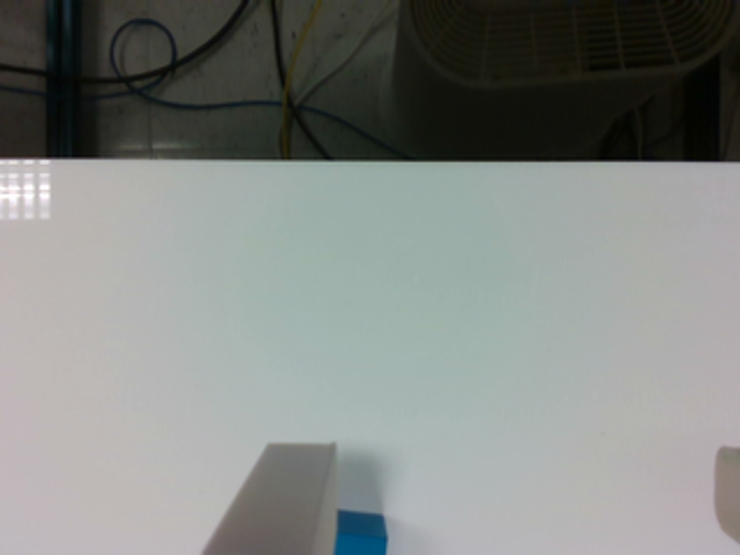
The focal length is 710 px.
1. Is the small blue block at (359,535) in excess of 20 inches from the lens? (yes/no)
no
2. Is the surface at (669,435) less than 7 inches away from where the picture was taken? (yes/no)
no
3. Distance of the surface at (35,28) from the lens? I need it in inches. Leave out the unit.
50.1
4. Next: depth of the surface at (345,100) minus depth of the surface at (297,401). I need it in inches. Leave out the unit.
36.9
5. Find the depth of the surface at (461,315). I need it in inches. Leave out the unit.
13.1
